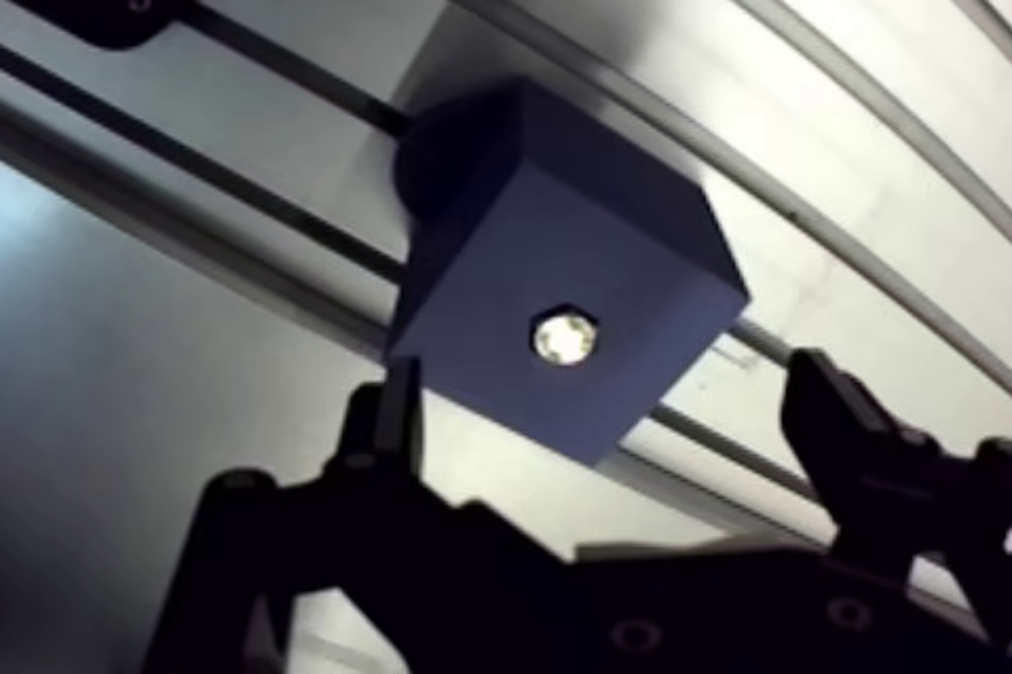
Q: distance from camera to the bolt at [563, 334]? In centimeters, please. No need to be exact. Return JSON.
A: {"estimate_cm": 22}
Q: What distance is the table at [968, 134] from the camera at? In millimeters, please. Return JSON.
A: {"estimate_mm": 248}
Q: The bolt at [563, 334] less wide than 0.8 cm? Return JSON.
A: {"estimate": false}
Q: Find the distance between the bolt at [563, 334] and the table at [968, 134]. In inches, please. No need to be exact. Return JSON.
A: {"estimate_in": 7}
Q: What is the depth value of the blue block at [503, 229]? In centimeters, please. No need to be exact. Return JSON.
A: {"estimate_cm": 20}
